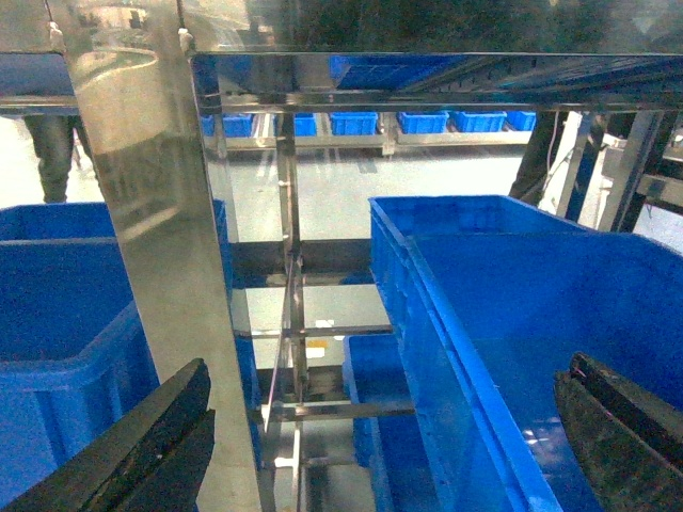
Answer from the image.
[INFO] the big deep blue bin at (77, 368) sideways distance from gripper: left: 19.4cm
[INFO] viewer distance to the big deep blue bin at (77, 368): 29.3cm
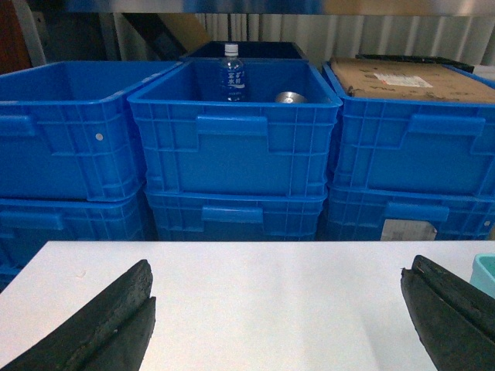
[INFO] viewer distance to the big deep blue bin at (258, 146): 47.5cm
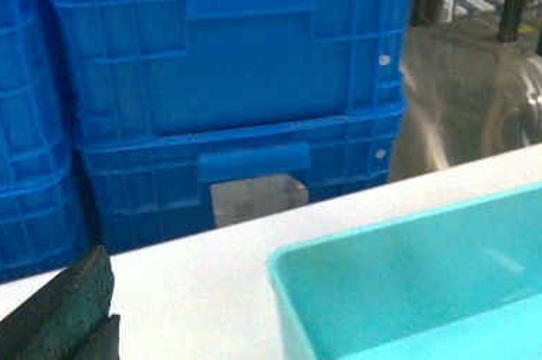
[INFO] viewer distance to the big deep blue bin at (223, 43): 48.3cm
